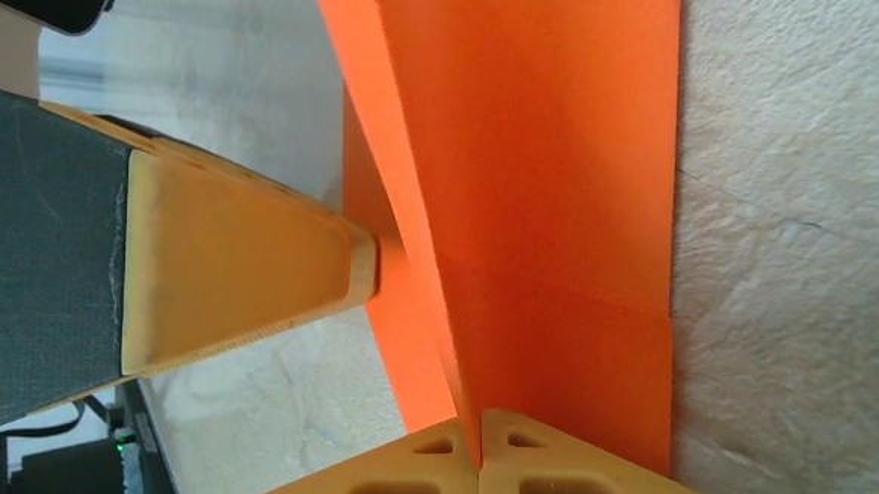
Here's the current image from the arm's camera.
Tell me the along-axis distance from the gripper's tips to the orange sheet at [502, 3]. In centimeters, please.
2.7 cm
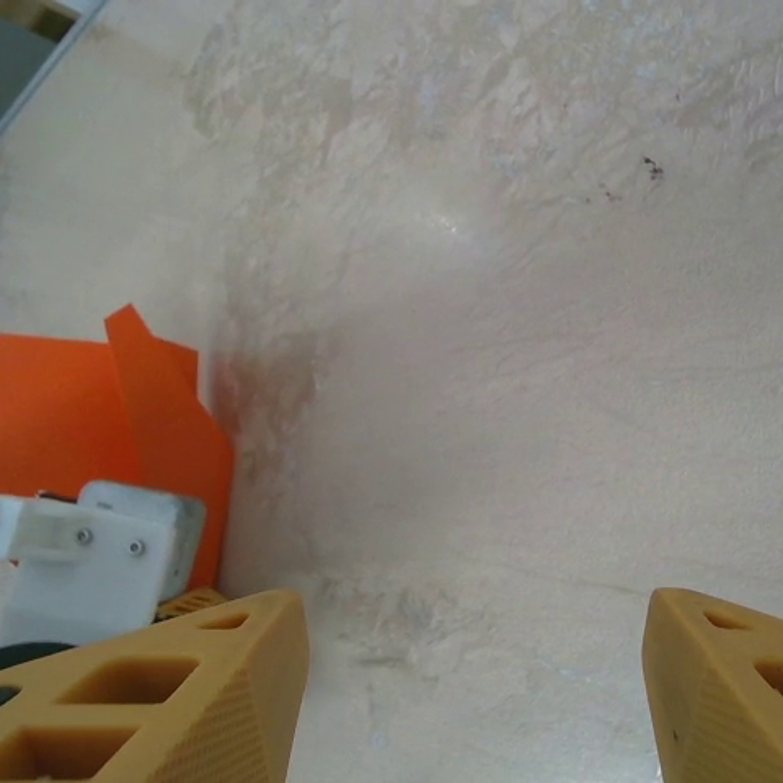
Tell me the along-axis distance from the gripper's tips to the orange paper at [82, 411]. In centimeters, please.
21.7 cm
